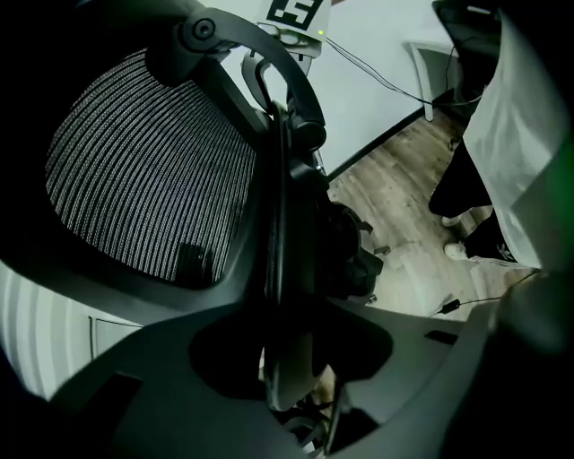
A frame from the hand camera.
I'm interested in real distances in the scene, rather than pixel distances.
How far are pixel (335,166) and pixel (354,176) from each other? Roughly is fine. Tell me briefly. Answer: About 17 cm, straight-line.
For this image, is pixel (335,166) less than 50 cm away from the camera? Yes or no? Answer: no
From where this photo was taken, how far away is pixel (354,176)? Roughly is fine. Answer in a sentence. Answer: I'd say 95 cm.
